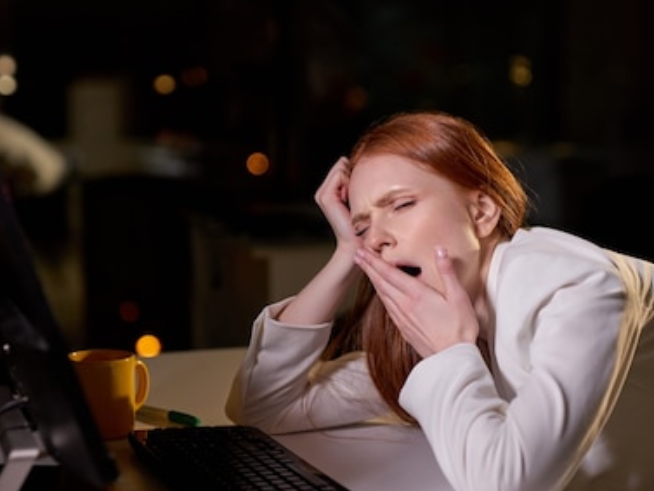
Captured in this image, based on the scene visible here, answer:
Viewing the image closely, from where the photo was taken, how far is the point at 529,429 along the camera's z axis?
1258 mm

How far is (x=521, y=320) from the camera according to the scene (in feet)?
4.52

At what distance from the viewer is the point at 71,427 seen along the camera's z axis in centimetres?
111

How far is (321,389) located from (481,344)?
0.24 meters

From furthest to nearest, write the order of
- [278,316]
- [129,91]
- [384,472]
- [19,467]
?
[129,91] → [278,316] → [384,472] → [19,467]

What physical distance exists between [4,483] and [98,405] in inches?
17.1

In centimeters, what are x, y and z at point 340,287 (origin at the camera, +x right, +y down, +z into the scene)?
(2, 5, 171)

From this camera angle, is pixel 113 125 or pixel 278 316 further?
pixel 113 125

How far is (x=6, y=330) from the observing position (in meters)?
1.27

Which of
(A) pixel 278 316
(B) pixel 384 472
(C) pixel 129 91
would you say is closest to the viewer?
(B) pixel 384 472

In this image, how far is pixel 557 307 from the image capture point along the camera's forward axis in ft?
4.40

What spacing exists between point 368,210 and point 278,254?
2514mm

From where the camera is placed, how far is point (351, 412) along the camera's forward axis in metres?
1.73

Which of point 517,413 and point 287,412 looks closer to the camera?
point 517,413

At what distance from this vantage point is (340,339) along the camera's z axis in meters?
1.83

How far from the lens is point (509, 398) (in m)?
1.45

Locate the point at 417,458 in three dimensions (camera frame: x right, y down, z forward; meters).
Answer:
(0.11, 0.26, 1.56)

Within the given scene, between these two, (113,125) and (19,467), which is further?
(113,125)

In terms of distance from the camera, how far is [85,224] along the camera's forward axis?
4.57 meters

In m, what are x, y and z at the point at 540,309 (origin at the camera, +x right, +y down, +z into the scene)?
(0.22, 0.07, 1.37)

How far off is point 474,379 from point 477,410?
0.14ft

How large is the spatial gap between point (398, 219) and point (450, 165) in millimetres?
87

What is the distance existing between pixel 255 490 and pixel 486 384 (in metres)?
0.26
